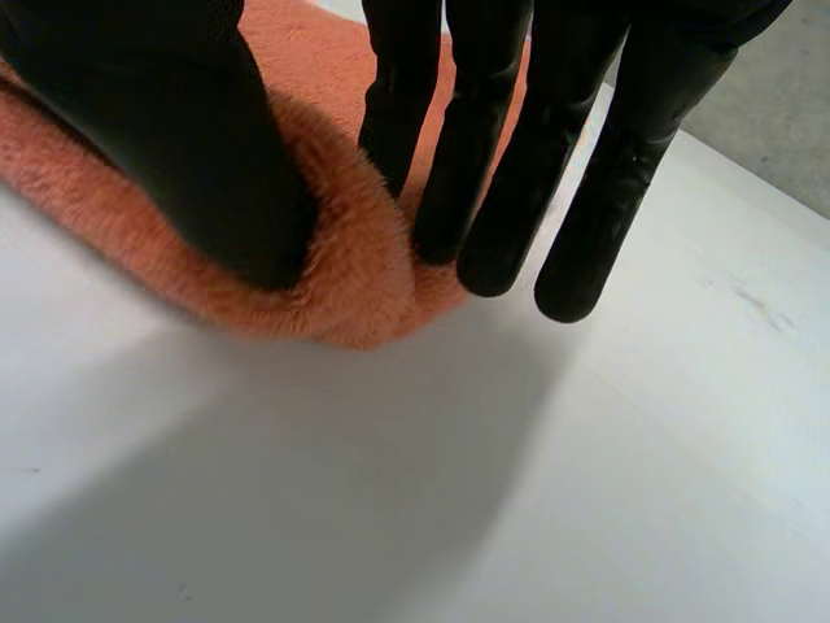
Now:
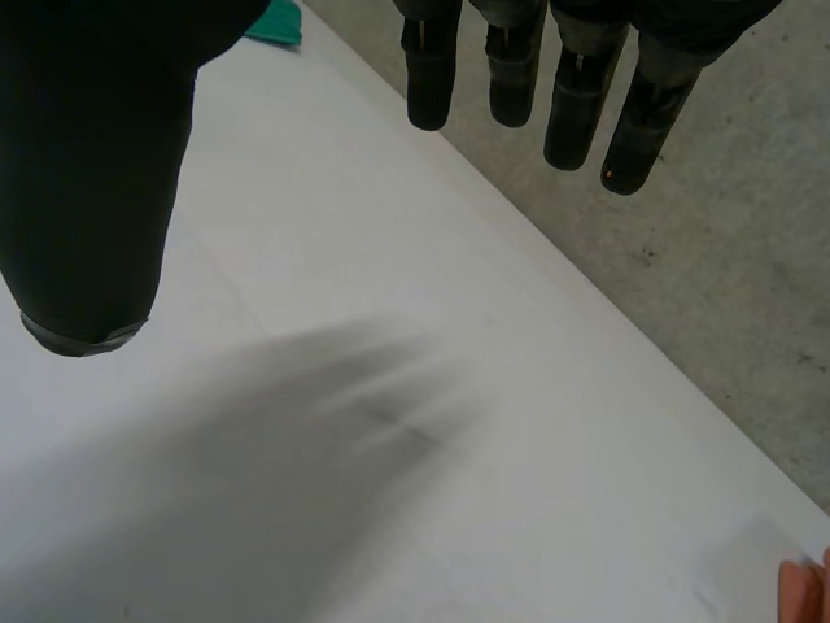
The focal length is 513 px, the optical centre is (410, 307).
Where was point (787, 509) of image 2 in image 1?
out of view
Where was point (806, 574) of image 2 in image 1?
out of view
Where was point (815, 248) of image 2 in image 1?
out of view
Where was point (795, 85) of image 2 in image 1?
out of view
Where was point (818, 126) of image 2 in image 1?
out of view
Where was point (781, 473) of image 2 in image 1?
out of view
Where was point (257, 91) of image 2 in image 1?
out of view
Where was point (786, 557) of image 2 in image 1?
out of view
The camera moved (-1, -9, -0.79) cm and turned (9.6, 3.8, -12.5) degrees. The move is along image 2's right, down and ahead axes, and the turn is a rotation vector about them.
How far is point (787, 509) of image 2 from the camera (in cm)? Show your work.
In image 1: out of view, so can't triangulate
Depth by eye ≈ 50.3 cm
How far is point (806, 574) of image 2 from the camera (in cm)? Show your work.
In image 1: out of view, so can't triangulate
Depth by eye ≈ 38.3 cm
